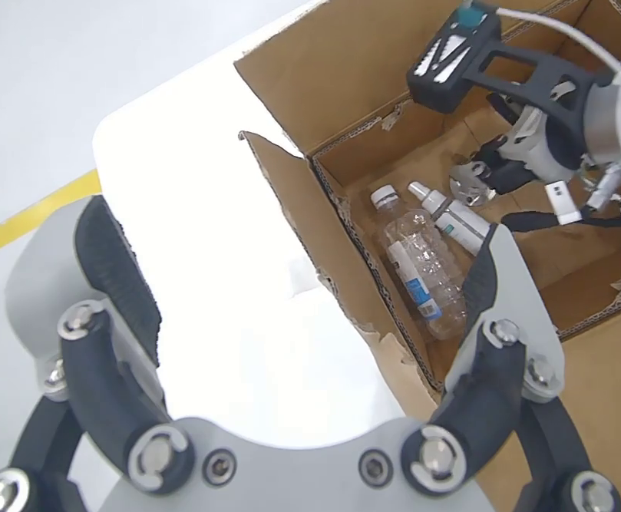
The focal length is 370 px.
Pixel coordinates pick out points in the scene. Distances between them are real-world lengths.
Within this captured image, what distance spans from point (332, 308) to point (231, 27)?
1173mm

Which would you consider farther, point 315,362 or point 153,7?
point 153,7

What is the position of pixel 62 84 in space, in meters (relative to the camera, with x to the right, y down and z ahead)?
(-1.028, -0.700, 1.385)

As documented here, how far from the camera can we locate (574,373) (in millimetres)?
277

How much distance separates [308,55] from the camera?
0.834 ft

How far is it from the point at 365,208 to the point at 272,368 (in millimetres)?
248

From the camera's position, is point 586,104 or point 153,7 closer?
point 586,104

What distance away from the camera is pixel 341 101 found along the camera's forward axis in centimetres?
30.6

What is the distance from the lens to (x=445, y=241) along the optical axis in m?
0.439

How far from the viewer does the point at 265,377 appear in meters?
0.514

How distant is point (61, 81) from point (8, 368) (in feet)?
3.837

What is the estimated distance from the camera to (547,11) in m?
0.293

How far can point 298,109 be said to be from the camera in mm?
296

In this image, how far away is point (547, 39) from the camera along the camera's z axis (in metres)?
0.341

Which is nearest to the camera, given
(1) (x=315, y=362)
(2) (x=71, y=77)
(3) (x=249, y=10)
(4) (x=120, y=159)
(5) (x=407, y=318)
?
(5) (x=407, y=318)

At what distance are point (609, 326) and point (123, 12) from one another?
176.3 centimetres

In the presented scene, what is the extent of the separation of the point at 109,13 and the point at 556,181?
5.696 ft

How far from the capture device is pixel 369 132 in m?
0.355

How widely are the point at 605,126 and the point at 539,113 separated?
0.051 metres

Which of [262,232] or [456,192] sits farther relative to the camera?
[262,232]

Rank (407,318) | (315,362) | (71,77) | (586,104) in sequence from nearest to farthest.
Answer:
(586,104)
(407,318)
(315,362)
(71,77)

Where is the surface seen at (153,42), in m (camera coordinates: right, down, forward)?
(-0.598, -0.809, 1.280)

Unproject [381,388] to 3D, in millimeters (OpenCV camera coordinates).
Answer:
(88, 163, 476)
